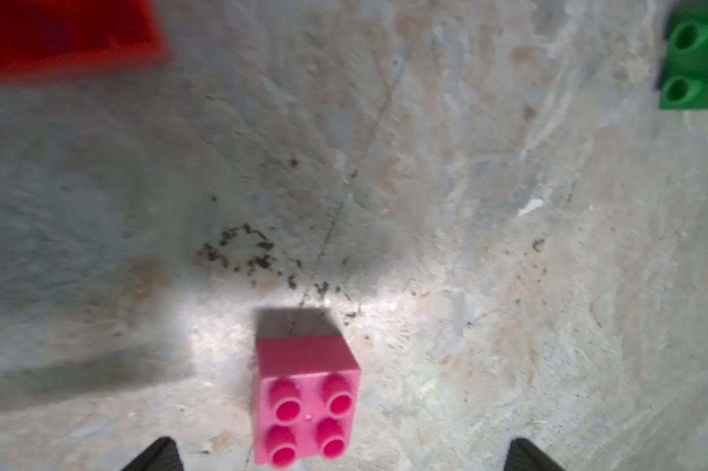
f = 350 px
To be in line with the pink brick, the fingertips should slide 1.1 cm left.
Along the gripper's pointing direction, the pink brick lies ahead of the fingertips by 1.4 cm.
